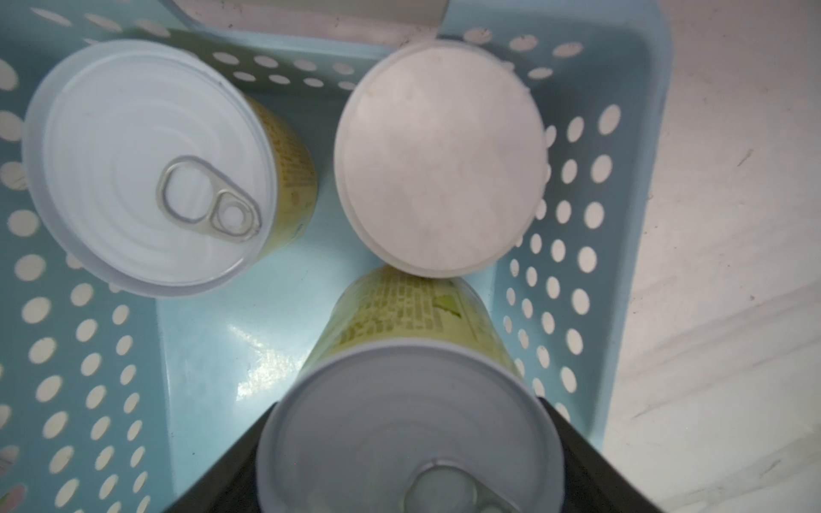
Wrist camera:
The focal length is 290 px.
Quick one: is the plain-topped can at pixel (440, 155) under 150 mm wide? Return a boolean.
True

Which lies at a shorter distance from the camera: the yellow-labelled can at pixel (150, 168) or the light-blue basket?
The yellow-labelled can.

